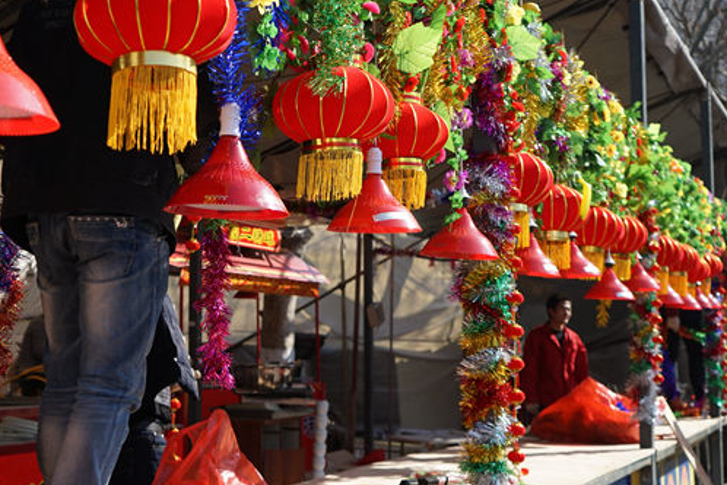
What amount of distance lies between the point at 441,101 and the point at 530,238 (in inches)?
61.2

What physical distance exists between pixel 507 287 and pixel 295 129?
134 cm

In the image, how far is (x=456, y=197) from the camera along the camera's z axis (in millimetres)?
4274

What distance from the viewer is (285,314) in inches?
518

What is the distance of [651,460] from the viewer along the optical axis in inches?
282

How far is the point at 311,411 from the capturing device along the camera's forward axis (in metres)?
9.25

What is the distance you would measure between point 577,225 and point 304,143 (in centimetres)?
321

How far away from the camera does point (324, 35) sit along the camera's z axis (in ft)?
10.6

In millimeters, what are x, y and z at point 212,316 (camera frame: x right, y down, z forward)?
(-675, 329, 4220)

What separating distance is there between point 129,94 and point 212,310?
2.22m

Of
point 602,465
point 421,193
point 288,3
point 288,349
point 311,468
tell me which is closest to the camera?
point 288,3

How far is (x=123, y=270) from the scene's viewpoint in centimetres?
243

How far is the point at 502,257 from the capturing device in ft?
13.9

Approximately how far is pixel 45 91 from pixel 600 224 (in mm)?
5465

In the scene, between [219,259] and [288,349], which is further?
[288,349]

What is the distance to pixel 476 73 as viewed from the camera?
4417 millimetres

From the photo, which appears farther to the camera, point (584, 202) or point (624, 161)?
point (624, 161)

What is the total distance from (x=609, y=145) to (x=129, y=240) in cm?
575

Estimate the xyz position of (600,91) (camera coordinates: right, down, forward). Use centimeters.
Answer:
(181, -117, 756)

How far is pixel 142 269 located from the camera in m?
2.47

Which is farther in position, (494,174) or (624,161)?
(624,161)

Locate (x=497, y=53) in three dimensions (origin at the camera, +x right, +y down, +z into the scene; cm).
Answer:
(63, -90, 458)

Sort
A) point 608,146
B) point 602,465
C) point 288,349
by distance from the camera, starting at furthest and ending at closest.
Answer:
point 288,349
point 608,146
point 602,465
